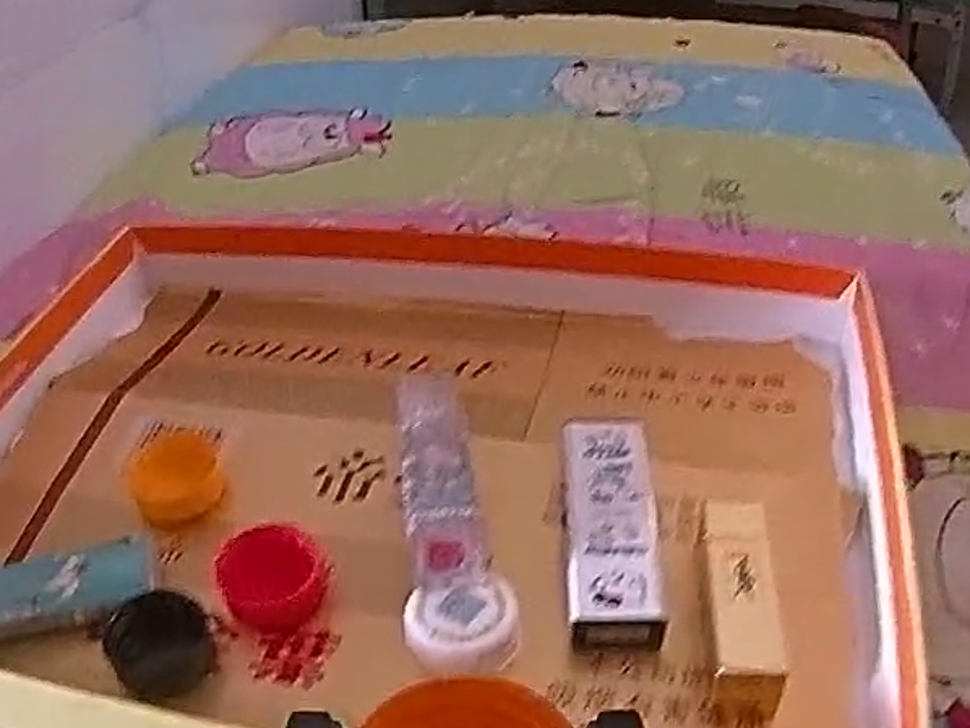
Swiping on a touchscreen showing this image from the teal tube straight over to the white cap at (461, 620), would the swipe go left or right?
Answer:
Right
If the image were rotated by four quarter turns, would the red cap at (271, 576) sit on the left or right?
Answer:
Left
To start with the leftmost of the two items in the image, which should the arm pick up, the black cap at (158, 644) or the white cap at (461, 620)?
Answer:
The black cap
If you tore the picture into two strips with a vertical tear separating the small orange cap at (177, 474) from the teal tube, which strip would the teal tube be on, the left or right strip?
Answer:
Left
Sweeping a ruler's edge bottom-to-top across the picture, which object does it meet first, the small orange cap at (177, 474) or the teal tube?
Answer:
The teal tube
